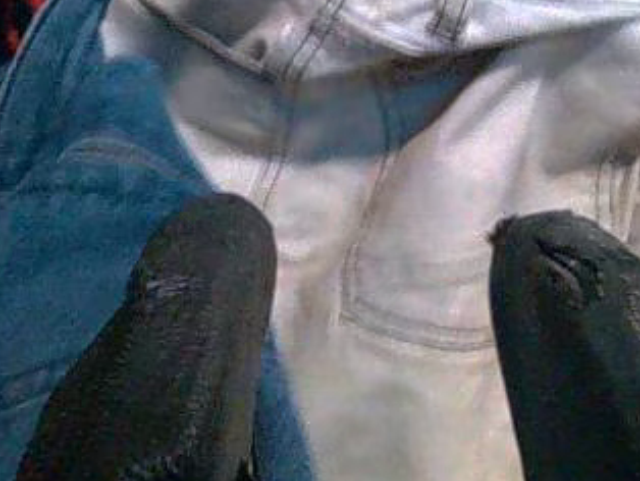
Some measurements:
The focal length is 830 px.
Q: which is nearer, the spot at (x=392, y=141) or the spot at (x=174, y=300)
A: The spot at (x=174, y=300)
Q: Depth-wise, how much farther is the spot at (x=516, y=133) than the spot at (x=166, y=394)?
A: 181 mm
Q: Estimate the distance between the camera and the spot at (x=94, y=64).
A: 208 mm
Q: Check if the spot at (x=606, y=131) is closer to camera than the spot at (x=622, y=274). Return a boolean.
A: False
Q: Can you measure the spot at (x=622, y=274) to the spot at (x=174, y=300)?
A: 43 mm
